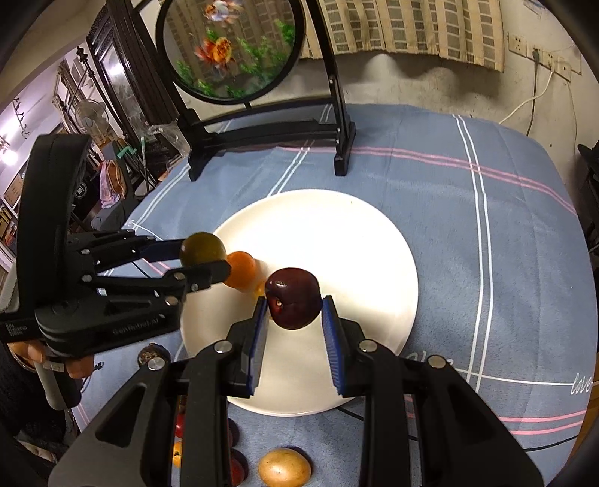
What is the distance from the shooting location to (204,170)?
485mm

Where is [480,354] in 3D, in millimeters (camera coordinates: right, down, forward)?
(172, 103, 145)

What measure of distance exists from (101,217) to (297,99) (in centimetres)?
206.0

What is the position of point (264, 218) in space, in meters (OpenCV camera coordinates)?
(-0.043, -0.034, 0.301)

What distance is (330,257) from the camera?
257mm

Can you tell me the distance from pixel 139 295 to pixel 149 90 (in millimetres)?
1612

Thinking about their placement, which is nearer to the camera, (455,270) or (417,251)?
(455,270)

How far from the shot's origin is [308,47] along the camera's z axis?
1.942 ft

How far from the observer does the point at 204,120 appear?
0.425 metres

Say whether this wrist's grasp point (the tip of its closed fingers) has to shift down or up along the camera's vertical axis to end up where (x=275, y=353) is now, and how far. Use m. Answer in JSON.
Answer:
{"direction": "down", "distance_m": 0.072}

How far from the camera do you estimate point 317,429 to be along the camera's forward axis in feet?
0.510

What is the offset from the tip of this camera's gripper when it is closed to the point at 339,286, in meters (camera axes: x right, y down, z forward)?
(0.044, 0.007, 0.104)

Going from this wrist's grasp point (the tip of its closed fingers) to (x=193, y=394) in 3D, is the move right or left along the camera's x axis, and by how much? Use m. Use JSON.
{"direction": "left", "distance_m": 0.032}

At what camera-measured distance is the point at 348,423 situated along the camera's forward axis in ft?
0.505

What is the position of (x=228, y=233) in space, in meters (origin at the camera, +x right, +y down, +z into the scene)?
(-0.090, -0.014, 0.297)

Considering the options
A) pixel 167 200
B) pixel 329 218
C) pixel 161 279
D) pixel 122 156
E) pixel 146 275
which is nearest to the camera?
pixel 161 279

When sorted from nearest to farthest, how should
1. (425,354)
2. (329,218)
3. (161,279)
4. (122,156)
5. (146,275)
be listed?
(161,279) → (425,354) → (329,218) → (146,275) → (122,156)

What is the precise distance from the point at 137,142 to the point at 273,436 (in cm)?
201.4

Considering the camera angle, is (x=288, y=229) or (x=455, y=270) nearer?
(x=455, y=270)

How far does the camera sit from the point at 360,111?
44.8 centimetres

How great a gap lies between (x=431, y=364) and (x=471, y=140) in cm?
41.5

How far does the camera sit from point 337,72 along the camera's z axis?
0.894 ft

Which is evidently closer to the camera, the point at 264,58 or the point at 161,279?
the point at 161,279

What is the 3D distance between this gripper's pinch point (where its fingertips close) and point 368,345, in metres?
0.058

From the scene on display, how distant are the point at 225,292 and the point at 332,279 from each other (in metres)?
0.129

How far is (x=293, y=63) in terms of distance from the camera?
0.276m

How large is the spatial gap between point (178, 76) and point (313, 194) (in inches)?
15.26
